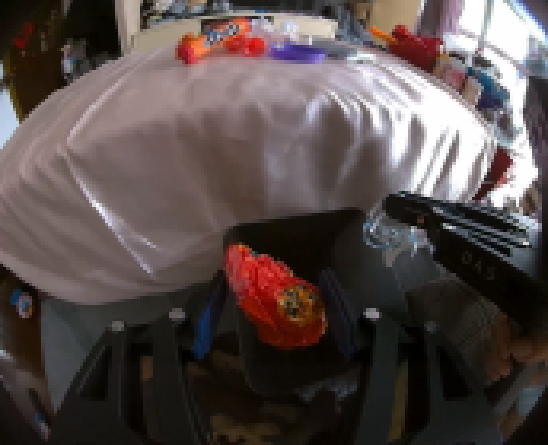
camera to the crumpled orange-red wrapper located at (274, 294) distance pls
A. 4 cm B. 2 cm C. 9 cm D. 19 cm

C

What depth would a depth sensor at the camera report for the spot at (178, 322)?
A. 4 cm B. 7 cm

B

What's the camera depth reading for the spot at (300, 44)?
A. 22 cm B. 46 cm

A

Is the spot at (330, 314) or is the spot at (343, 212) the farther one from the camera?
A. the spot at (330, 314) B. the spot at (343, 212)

B

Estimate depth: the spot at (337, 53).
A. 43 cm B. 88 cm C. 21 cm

C

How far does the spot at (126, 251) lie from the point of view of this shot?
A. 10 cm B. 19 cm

B

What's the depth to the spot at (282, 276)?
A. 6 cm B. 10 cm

B

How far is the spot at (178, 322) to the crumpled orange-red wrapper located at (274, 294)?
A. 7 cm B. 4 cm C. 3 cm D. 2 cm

B

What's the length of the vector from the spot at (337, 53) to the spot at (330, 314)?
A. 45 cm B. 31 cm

B

